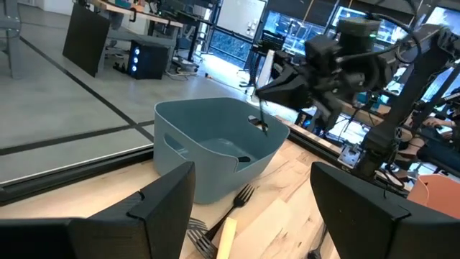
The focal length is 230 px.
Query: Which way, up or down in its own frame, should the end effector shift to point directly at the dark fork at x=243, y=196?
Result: down
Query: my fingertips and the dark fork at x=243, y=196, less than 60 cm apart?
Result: yes
